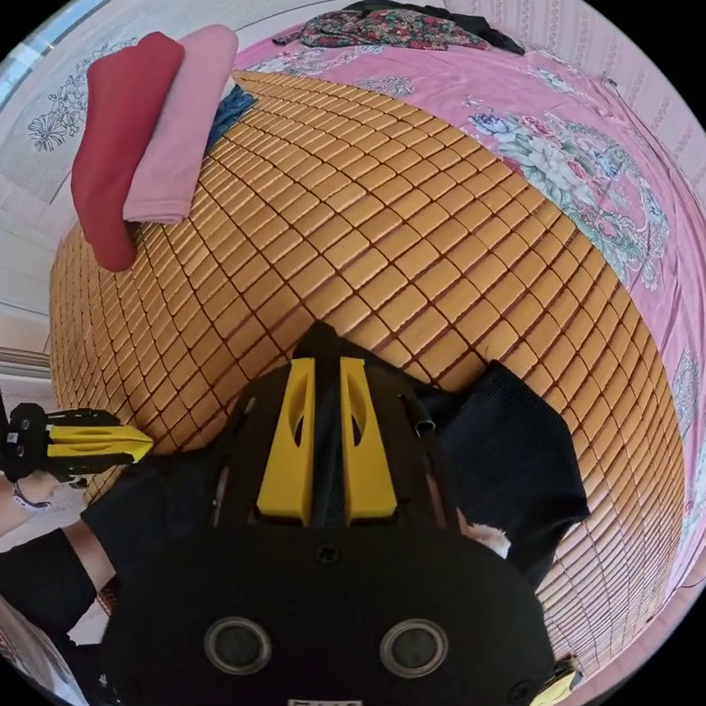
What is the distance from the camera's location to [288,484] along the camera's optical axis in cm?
6.1

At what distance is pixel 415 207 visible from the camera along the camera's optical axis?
202mm

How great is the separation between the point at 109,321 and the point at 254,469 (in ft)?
1.265

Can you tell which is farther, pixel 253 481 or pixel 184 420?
pixel 184 420

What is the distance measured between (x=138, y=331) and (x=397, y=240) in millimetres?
313

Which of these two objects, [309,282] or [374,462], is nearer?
[374,462]

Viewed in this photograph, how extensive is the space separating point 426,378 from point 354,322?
0.229 ft

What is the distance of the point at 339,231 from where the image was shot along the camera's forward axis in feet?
0.676

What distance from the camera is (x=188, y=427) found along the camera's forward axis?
0.201 m

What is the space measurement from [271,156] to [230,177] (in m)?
0.058

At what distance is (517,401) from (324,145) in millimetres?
320

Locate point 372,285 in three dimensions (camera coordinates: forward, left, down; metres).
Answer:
(0.196, -0.016, -0.054)

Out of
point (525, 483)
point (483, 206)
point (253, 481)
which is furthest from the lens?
point (483, 206)

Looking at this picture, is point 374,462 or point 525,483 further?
point 525,483

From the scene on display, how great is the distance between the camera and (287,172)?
226 mm

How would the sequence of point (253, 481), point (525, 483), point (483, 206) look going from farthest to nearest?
point (483, 206) > point (525, 483) > point (253, 481)

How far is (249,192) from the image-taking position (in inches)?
9.02

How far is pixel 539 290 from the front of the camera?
0.589 ft

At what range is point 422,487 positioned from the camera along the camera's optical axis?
6.2 cm

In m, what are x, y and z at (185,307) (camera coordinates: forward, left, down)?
(0.220, 0.177, -0.050)

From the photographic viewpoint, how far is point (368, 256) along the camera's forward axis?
200 millimetres

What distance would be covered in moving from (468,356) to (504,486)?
0.351 feet

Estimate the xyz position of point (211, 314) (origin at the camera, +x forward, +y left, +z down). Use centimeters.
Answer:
(21.3, 13.7, -3.9)
